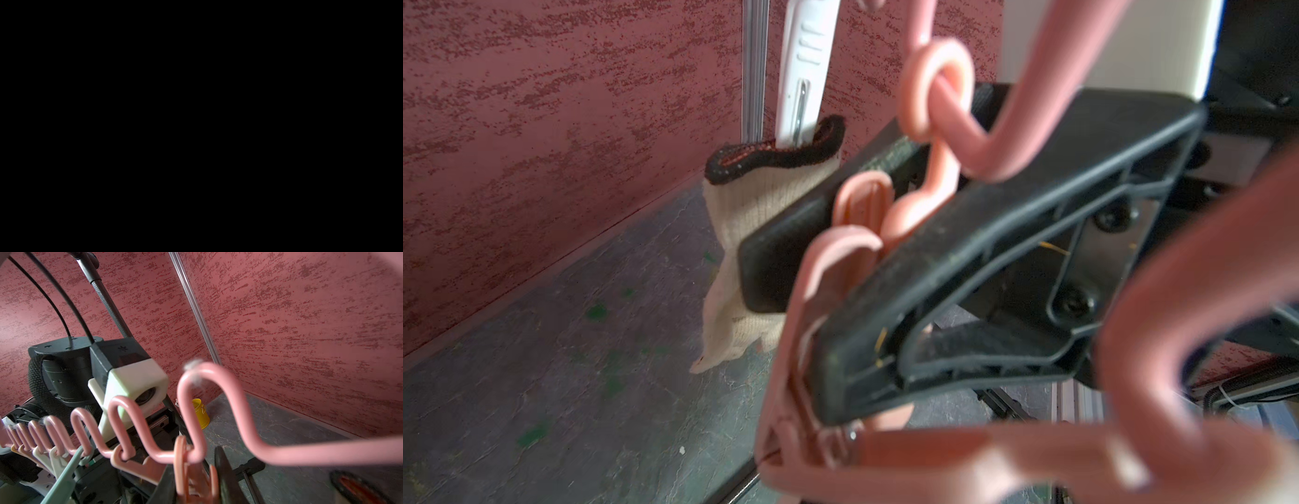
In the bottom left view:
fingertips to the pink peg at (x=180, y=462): 4 centimeters
